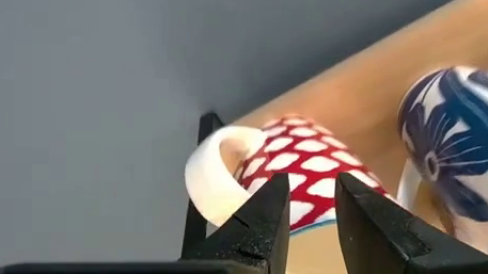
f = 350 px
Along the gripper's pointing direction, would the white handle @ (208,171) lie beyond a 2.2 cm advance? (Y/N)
Y.
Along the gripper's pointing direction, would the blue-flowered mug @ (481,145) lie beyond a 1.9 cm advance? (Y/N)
Y.
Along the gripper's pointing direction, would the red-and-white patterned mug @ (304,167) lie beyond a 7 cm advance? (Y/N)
N.
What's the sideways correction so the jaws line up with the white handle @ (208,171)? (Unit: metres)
Left by 0.042 m.
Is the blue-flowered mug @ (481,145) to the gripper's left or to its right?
Right.
